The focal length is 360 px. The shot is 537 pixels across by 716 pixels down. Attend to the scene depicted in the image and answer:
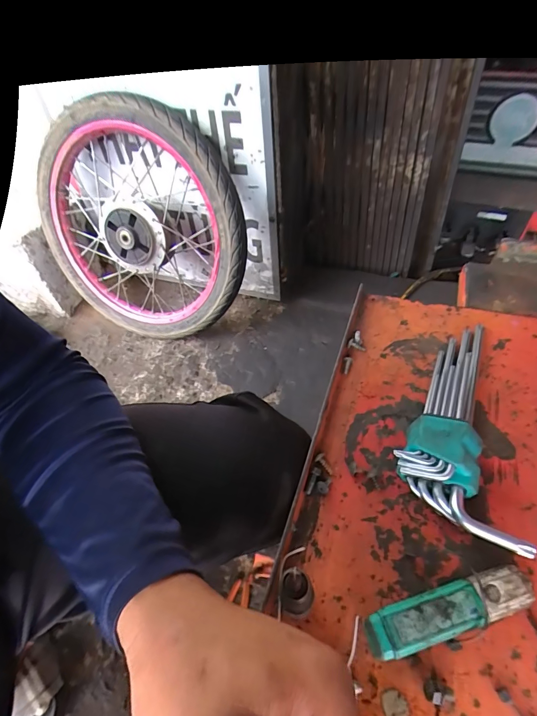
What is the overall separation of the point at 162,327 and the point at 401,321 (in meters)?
0.689

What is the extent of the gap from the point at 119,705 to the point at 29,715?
0.386 ft

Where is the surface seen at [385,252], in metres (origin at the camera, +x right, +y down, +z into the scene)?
(0.360, -0.325, 1.111)

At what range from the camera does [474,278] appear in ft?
1.468

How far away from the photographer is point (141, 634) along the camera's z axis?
0.154 m

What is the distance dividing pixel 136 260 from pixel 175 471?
2.236ft

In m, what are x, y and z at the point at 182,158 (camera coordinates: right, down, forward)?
(-0.166, -0.386, 0.697)

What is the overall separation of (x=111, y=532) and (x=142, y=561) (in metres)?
0.029

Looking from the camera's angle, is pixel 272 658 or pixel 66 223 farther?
pixel 66 223

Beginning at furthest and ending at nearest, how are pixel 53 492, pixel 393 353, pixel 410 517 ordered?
pixel 393 353 > pixel 410 517 > pixel 53 492

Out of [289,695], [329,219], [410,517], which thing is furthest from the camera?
[329,219]

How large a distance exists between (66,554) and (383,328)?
336mm

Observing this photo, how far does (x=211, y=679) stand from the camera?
0.134 metres

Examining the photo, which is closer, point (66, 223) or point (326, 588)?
point (326, 588)

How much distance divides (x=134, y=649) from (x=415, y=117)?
99.8 centimetres

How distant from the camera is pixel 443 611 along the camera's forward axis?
216 mm

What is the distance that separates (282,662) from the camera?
140 mm

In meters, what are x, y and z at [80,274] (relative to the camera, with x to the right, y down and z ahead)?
(-0.488, -0.216, 0.938)

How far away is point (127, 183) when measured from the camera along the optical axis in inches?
31.96

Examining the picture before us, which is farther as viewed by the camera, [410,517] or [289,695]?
[410,517]

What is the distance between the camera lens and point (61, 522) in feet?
0.727

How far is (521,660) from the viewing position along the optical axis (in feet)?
0.693

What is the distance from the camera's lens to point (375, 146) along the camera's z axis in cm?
82.7
